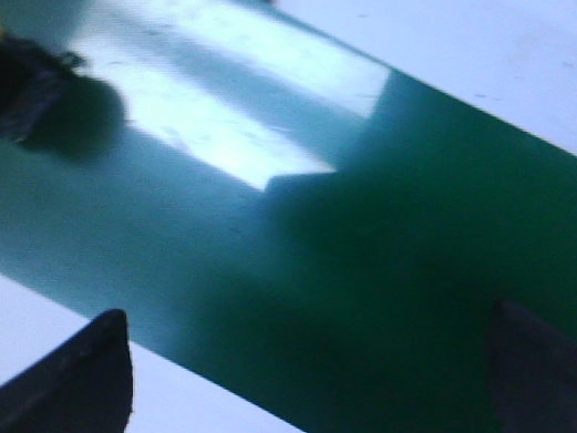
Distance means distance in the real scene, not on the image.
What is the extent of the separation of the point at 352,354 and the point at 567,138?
0.528ft

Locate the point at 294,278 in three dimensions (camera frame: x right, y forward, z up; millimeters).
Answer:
(2, 218, -25)

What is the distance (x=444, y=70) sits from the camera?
0.905 ft

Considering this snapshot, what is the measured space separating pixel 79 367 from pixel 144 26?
159mm

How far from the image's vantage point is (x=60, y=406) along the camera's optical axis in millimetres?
87

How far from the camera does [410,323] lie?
0.710ft

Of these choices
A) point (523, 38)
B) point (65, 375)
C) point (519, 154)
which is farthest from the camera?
point (523, 38)

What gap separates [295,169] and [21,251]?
4.44 inches

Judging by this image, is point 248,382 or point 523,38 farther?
point 523,38

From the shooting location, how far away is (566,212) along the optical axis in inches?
8.32

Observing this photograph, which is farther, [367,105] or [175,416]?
[175,416]

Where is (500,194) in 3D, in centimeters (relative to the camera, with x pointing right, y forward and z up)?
(8.3, 21.2, 0.9)

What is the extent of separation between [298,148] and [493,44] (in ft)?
0.436

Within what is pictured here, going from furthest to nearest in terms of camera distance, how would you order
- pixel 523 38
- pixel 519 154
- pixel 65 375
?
pixel 523 38, pixel 519 154, pixel 65 375

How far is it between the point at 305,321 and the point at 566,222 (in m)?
0.110

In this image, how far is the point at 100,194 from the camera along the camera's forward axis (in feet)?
0.718

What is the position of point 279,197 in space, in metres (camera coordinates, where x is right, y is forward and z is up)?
(-0.004, 0.216, 0.007)

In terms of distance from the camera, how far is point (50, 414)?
0.084 m

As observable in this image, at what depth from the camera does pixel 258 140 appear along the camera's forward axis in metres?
0.215

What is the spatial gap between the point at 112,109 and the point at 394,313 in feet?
0.452

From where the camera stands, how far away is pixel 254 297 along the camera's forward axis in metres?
0.219

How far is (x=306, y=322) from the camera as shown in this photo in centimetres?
21.8

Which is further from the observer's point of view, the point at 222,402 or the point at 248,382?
the point at 222,402
